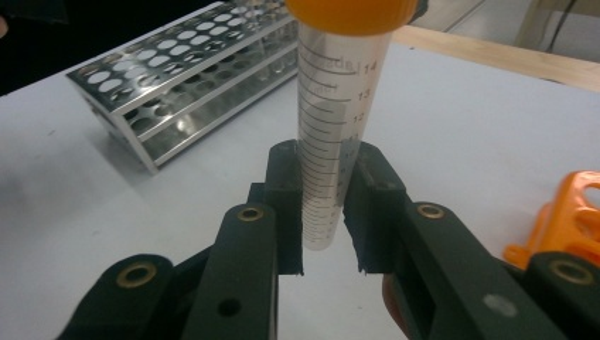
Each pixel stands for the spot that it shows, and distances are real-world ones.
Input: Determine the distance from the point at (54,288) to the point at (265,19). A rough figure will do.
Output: They're about 29 cm apart.
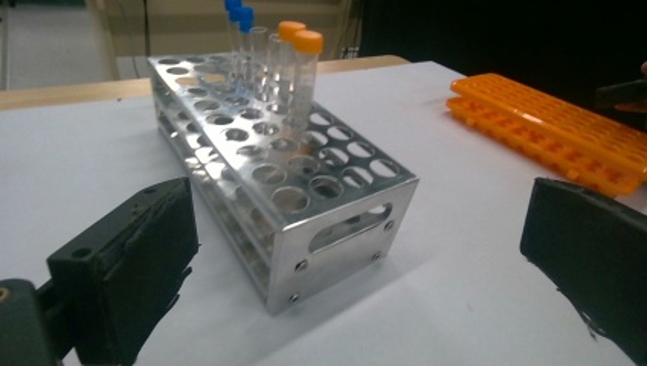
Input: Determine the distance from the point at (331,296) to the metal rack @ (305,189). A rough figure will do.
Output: They're about 8 cm apart.
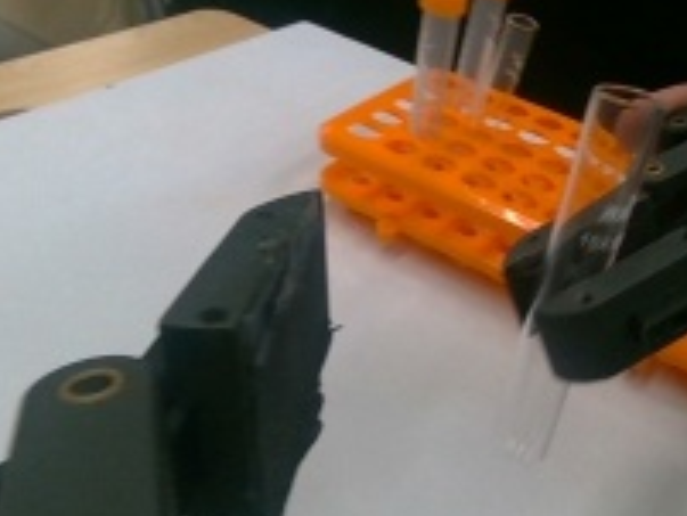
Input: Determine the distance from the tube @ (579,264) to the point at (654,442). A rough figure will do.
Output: They're about 18 cm apart.
